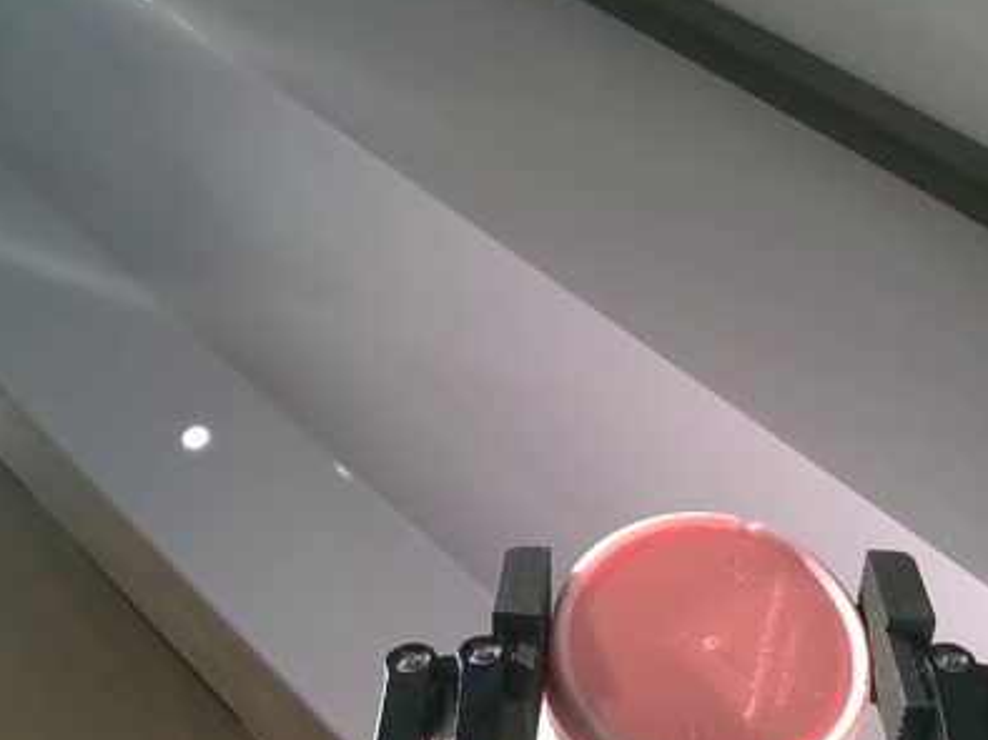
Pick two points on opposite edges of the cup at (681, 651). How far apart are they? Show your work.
Physical span ≈ 5.2 cm
Endpoints: (545, 661), (862, 640)
Apparent span = √((862 - 545)² + (661 - 640)²) = 318 px
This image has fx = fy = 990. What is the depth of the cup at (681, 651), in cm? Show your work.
Distance from the camera = focal length · physical span / apparent span = 990 · 5.2 / 318 = 16.2 cm
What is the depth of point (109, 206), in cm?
128.0
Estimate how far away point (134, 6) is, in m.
0.94
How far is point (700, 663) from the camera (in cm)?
15.7
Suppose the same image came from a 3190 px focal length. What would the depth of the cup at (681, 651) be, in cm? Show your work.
Distance from the camera = focal length · physical span / apparent span = 3190 · 5.2 / 318 = 52.2 cm
